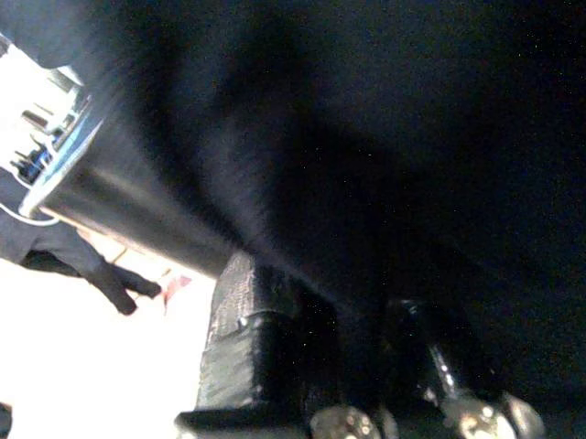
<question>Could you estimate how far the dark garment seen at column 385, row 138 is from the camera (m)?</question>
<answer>The z-distance from the camera to the dark garment seen at column 385, row 138 is 0.057 metres.</answer>
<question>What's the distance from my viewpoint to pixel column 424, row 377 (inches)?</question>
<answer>Pixel column 424, row 377 lies at roughly 2.2 inches from the camera.</answer>
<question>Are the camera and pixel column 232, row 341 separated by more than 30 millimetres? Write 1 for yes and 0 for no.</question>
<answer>1</answer>
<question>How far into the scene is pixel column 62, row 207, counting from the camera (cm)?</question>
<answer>Looking through the camera, pixel column 62, row 207 is about 27.8 centimetres away.</answer>
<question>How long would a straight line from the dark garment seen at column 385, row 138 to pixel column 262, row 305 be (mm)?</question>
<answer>From the dark garment seen at column 385, row 138 to pixel column 262, row 305 it is 31 millimetres.</answer>
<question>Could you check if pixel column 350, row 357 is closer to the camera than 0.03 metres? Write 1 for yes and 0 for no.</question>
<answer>0</answer>
